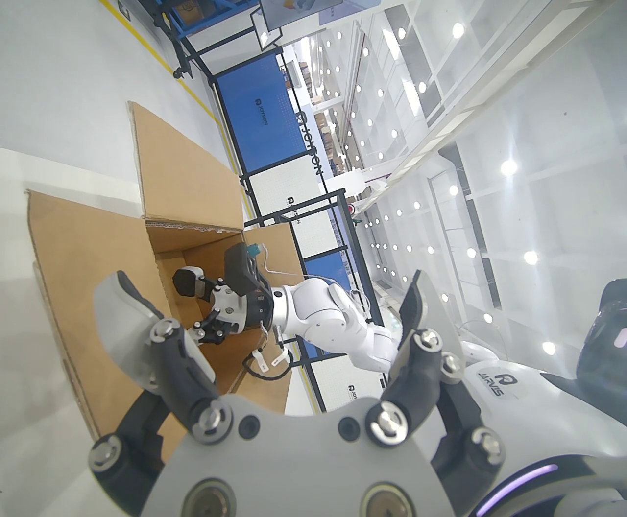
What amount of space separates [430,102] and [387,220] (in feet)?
9.69

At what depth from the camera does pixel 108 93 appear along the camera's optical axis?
1.35 meters

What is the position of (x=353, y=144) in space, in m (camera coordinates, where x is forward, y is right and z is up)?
(6.141, 1.440, 3.140)

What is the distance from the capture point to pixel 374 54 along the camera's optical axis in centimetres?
460.3

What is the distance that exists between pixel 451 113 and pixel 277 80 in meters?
2.99

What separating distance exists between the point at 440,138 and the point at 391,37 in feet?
6.84

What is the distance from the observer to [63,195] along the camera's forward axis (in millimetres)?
318

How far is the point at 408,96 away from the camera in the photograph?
4.44m

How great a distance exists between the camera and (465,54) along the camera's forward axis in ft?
11.51

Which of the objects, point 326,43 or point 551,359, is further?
point 326,43

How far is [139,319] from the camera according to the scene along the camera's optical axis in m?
0.08

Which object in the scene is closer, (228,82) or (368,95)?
(228,82)

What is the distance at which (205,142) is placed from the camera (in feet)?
8.41

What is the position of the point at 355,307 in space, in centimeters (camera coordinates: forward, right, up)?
(41.8, 10.0, -7.9)

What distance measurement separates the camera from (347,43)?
4611 millimetres

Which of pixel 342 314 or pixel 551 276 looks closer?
pixel 342 314

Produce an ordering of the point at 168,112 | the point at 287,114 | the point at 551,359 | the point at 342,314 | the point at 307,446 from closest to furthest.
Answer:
the point at 307,446
the point at 342,314
the point at 168,112
the point at 287,114
the point at 551,359

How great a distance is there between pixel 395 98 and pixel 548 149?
2.89 m

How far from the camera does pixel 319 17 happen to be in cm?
251.4

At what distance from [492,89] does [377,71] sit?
2295 mm

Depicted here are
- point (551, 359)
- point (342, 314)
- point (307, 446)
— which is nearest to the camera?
point (307, 446)

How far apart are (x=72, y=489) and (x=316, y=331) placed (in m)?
0.35

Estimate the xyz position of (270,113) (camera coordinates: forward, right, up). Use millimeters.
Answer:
(3196, -407, 2071)
